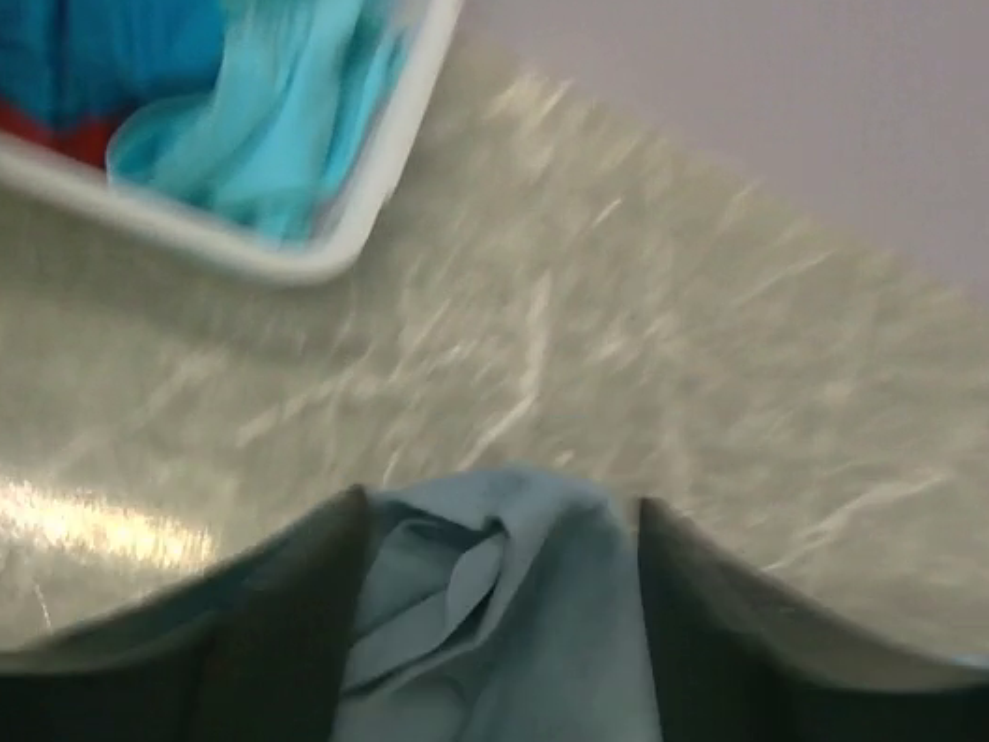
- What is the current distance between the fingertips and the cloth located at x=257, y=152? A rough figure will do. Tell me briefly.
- Looks like 267 millimetres.
